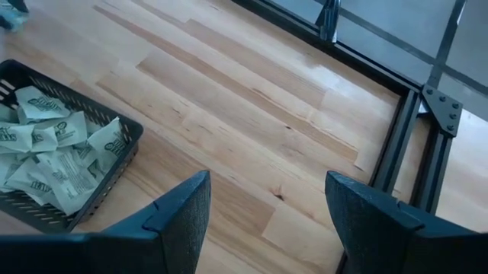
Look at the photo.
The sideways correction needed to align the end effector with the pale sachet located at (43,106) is 21.5 cm left.
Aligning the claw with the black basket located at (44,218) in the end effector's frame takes 18.3 cm left and 8.0 cm down.
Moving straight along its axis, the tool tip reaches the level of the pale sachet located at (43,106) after 14.2 cm.
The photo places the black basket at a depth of 20.6 cm.
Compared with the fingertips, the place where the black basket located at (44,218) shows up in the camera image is lower.
